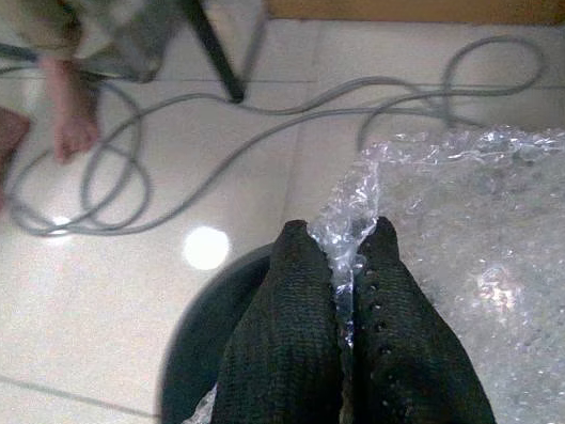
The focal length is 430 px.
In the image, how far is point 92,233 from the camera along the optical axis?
0.72m

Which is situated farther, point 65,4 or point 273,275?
point 65,4

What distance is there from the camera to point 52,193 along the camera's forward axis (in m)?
0.77

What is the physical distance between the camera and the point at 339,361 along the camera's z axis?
0.193 ft

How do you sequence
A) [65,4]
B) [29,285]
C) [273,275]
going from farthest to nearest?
[29,285] > [65,4] > [273,275]

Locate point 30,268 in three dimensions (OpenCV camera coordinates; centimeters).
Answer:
(-41.6, 9.3, 73.3)

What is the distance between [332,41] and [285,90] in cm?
12.5

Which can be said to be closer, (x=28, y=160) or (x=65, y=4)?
(x=65, y=4)

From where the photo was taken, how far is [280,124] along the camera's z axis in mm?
708

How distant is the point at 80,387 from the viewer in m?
0.64

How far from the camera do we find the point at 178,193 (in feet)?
2.32

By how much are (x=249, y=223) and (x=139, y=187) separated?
0.691 feet

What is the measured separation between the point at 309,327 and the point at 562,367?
0.649 feet

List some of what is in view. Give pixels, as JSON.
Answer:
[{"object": "clear bubble wrap sheet", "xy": [495, 242]}]

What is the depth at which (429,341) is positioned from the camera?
0.06 metres

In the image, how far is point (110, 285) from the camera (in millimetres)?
683

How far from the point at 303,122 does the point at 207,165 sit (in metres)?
0.17

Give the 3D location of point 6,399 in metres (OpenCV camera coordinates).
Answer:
(-0.408, 0.278, 0.663)
